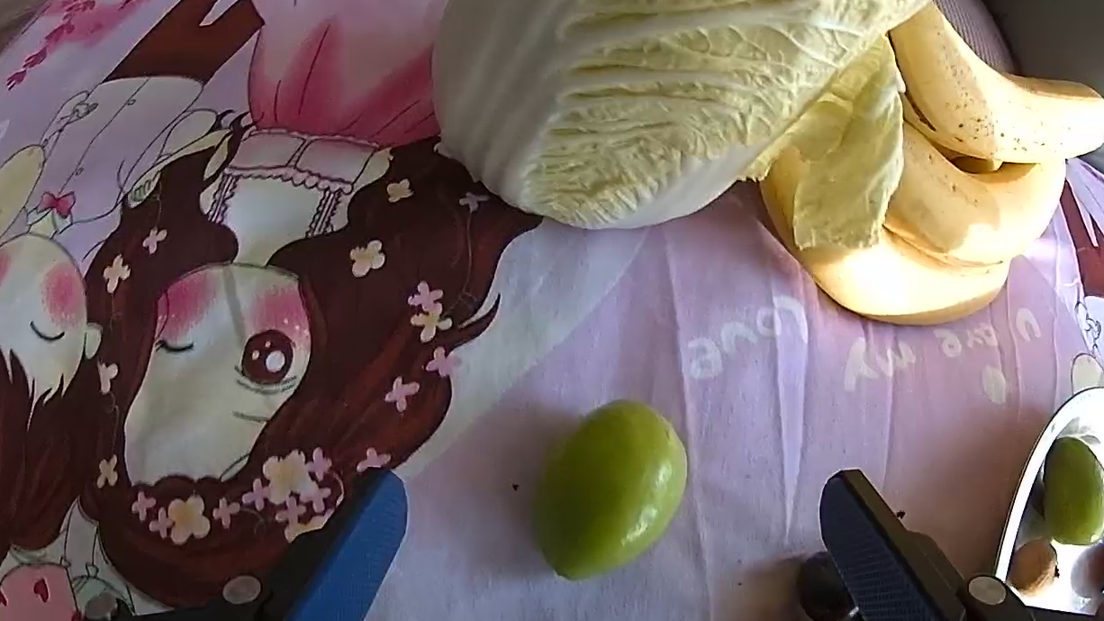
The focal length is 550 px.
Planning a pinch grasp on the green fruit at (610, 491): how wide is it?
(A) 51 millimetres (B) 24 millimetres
A
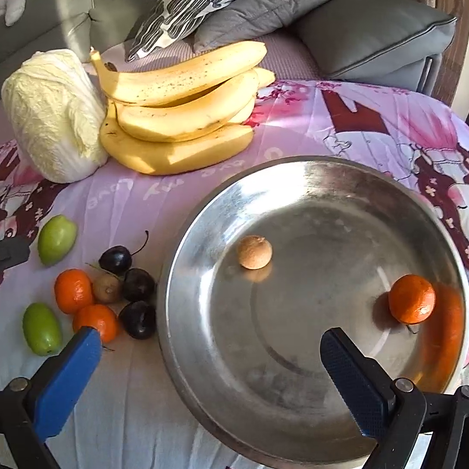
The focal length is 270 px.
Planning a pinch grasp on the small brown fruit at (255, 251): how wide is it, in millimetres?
26 millimetres
